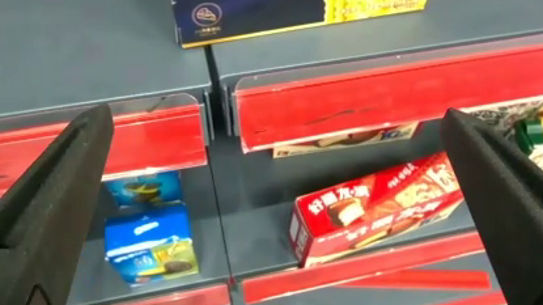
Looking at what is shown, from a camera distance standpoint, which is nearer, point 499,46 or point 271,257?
point 499,46

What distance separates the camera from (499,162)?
10.1 centimetres

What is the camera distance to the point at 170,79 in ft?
0.750

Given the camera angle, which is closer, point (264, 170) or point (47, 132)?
point (47, 132)

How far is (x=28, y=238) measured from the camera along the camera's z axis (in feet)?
0.248

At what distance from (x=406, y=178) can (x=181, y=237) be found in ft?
0.893

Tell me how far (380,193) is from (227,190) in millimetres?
219

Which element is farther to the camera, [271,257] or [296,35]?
[271,257]

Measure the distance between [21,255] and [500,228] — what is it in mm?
98

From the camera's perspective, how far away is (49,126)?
217mm

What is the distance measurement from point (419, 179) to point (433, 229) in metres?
0.115

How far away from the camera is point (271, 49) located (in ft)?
0.791

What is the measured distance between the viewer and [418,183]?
0.521 meters

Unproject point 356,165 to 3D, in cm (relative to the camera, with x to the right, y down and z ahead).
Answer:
(12.4, 1.9, 63.6)

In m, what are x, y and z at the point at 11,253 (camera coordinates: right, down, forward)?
(-0.045, 0.017, 0.072)

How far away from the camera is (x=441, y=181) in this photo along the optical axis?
0.526 m

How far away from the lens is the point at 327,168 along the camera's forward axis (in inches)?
25.29
